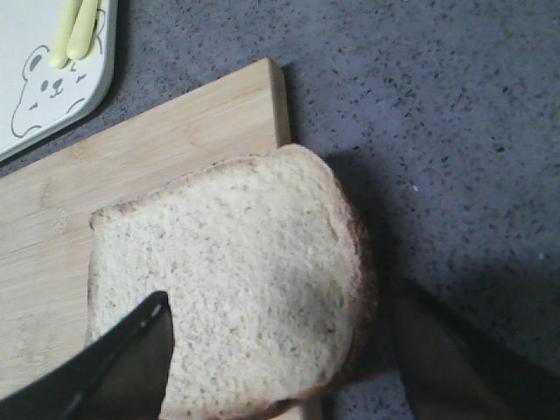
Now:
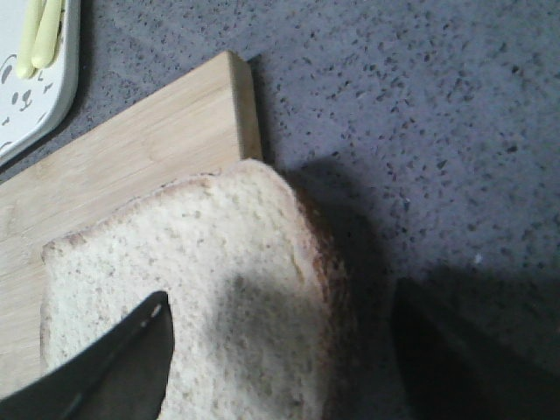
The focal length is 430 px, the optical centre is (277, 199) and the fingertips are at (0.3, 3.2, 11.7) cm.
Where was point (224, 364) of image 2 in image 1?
[268, 304]
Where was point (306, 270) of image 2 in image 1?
[341, 230]
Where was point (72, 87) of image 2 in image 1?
[108, 79]
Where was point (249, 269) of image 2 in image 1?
[291, 230]
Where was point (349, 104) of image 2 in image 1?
[370, 108]
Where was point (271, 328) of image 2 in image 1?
[309, 275]
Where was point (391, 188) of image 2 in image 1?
[403, 176]
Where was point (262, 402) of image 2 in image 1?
[300, 332]
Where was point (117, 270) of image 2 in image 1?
[168, 233]
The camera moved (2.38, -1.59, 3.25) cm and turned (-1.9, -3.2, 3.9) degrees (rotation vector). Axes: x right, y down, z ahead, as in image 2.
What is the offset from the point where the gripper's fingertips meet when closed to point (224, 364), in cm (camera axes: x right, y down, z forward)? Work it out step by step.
Same point in image 1: (268, 304)
Lens distortion: small
Corrected for the turn = (268, 304) rotated by (1.9, 3.2, -3.9) degrees = (299, 289)
Shift in x = 299 - 224 = 75 px
Pixels from centre = 299 - 277 = 22 px
Depth = (focal length · move right - pixels from centre · move ahead) / shift = (430 · 2.38 - 22 · 3.25) / 75 = (1023.4 - 71.5) / 75 = 951.9 / 75 = 12.7 cm
Right of the camera = (x - centre x) · depth / focal length = (224 - 277) · 12.7 / 430 = -1.6 cm
Down from the camera = (y - centre y) · depth / focal length = (364 - 199) · 12.7 / 430 = 4.9 cm
From the fingertips = (right, down, depth) - fingertips = (-1.6, 4.9, 12.7) - (0.3, 3.2, 11.7) = (-1.9, 1.7, 1.0) cm
If I closed now, would that point be between the fingertips? maybe
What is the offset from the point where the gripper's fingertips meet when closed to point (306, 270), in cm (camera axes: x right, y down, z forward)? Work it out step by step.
Same point in image 1: (341, 230)
Lens distortion: small
Corrected for the turn = (341, 230) rotated by (1.9, 3.2, -3.9) degrees = (367, 211)
Shift in x = 367 - 306 = 61 px
Pixels from centre = 367 - 277 = 90 px
Depth = (focal length · move right - pixels from centre · move ahead) / shift = (430 · 2.38 - 90 · 3.25) / 61 = (1023.4 - 292.5) / 61 = 730.9 / 61 = 12.0 cm
Right of the camera = (x - centre x) · depth / focal length = (306 - 277) · 12.0 / 430 = 0.8 cm
Down from the camera = (y - centre y) · depth / focal length = (270 - 199) · 12.0 / 430 = 2.0 cm
From the fingertips = (right, down, depth) - fingertips = (0.8, 2.0, 12.0) - (0.3, 3.2, 11.7) = (0.5, -1.2, 0.3) cm
If I closed now, would that point be between the fingertips? maybe
